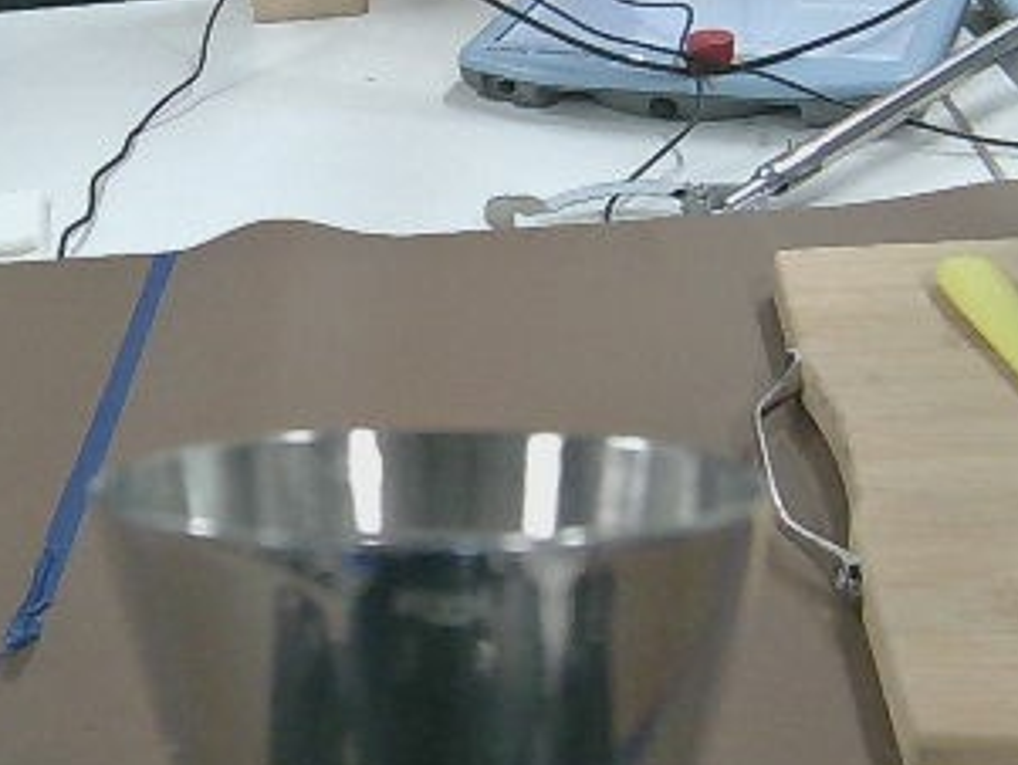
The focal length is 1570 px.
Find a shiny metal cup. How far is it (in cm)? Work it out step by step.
Position in the image: (434, 648)
Edges: (160, 715), (701, 715)
Span in pixels = 701 − 160 = 541 px
Actual span ≈ 7.3 cm
Distance = focal length × actual span ÷ span in pixels = 1570 × 7.3 ÷ 541 = 21.2 cm
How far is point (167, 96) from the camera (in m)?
1.131
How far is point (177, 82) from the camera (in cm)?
115.0
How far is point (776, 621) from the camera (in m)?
0.417
